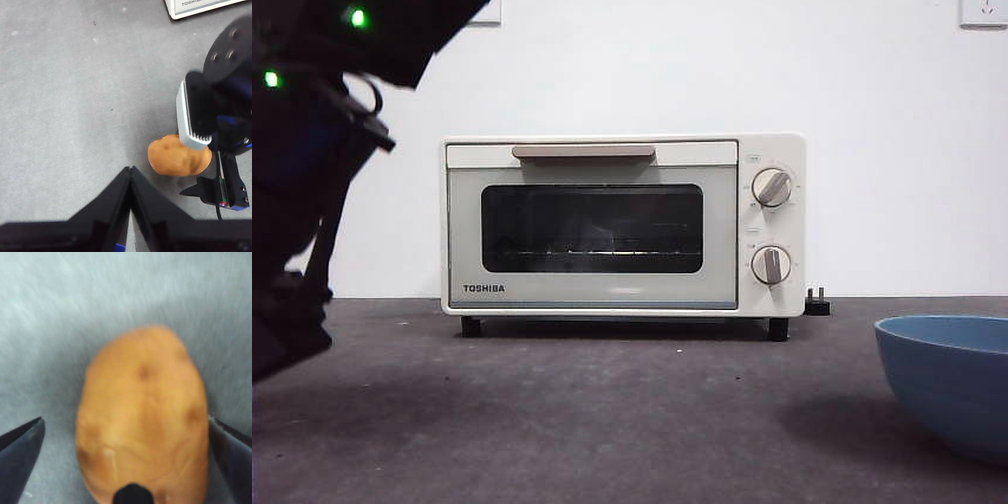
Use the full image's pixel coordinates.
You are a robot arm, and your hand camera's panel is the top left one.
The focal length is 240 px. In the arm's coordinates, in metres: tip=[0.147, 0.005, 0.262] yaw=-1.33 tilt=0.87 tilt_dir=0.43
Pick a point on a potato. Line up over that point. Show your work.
Potato: pixel (176, 154)
Going straight down, the gripper lands at: (170, 229)
Gap right in the picture ≈ 0.020 m
Gap up in the picture ≈ 0.095 m
Picture right, in the arm's axes = (cos(yaw), sin(yaw)) = (cos(-1.33), sin(-1.33)) = (0.238, -0.971)
Picture up, in the arm's axes = (-sin(yaw), cos(yaw)) = (0.971, 0.238)
Move = gap right × picture right + gap up × picture up = 0.020 × (0.238, -0.971) + 0.095 × (0.971, 0.238) = (0.097, 0.003) m
Goal = tip + move = (0.147, 0.005) + (0.097, 0.003) = (0.244, 0.008) m
Distance to move = √(0.097² + 0.003²) = 0.097 m
Lined up to begin with (within 0.02 m)? 0.097 ≥ 0.02, so no
